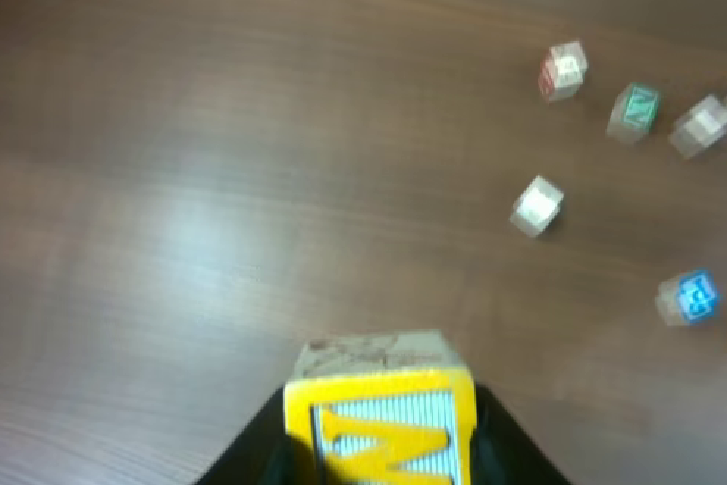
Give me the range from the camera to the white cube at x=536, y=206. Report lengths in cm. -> 42.8 cm.
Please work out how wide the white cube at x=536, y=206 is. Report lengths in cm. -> 3.4 cm, roughly.
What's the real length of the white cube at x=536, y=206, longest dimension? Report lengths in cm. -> Estimated 4.9 cm.
